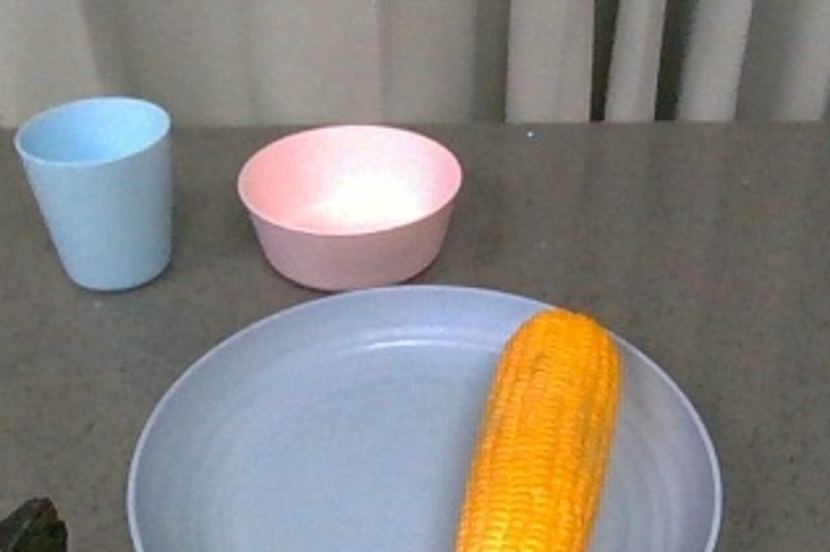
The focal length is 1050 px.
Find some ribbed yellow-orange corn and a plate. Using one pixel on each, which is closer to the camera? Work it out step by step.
Ribbed yellow-orange corn: pixel (548, 427), depth ≈ 38.4 cm
Plate: pixel (297, 466), depth ≈ 43.3 cm
Comparison: 38.4 < 43.3
Closer: ribbed yellow-orange corn
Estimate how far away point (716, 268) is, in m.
0.569
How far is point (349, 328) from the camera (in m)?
0.489
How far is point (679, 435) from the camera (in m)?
0.418
